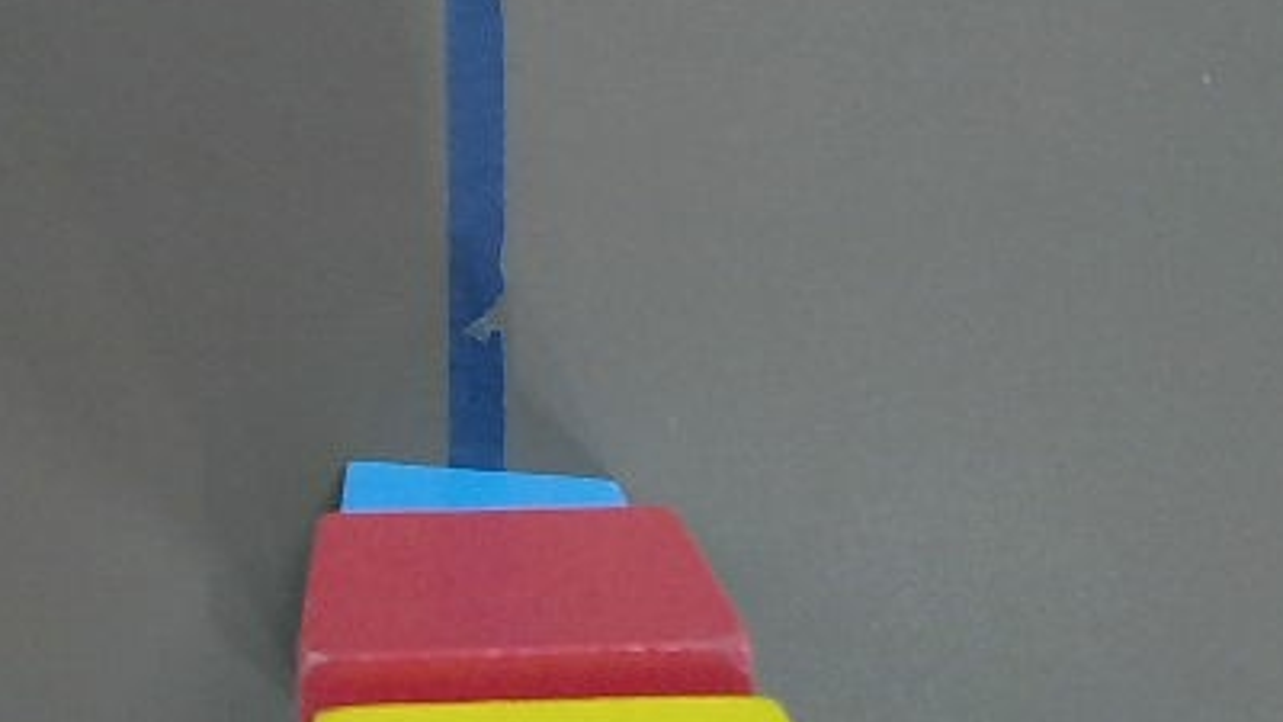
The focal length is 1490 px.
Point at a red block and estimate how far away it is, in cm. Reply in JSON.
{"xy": [431, 604], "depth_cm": 18.2}
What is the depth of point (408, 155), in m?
0.25
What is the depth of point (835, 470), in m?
0.26
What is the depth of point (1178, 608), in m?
0.27
